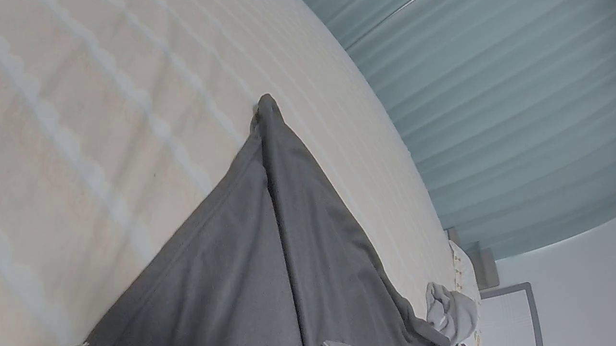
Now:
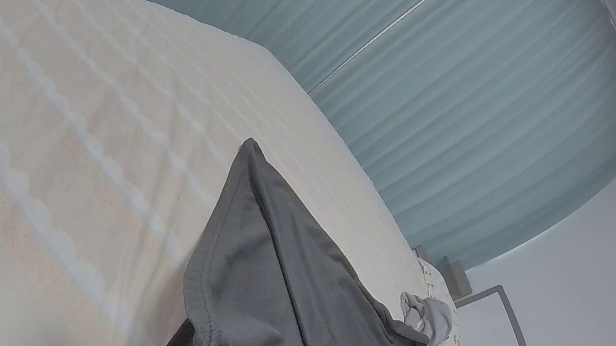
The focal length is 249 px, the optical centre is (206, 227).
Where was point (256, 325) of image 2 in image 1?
[242, 339]
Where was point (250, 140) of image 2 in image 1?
[266, 97]
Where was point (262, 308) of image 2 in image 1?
[253, 316]
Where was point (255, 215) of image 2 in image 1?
[259, 191]
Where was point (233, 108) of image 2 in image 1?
[248, 59]
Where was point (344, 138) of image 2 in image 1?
[382, 102]
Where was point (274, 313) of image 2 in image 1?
[269, 321]
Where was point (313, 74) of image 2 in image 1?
[352, 29]
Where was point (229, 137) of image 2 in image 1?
[239, 93]
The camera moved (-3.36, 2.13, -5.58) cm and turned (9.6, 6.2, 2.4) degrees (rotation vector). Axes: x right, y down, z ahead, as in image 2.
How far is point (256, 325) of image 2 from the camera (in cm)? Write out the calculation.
In image 1: (242, 339)
Lens distortion: too large to triangulate
Depth by eye ≈ 21.7 cm
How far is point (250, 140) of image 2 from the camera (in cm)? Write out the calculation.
In image 1: (266, 97)
Lens distortion: too large to triangulate
Depth by eye ≈ 38.2 cm
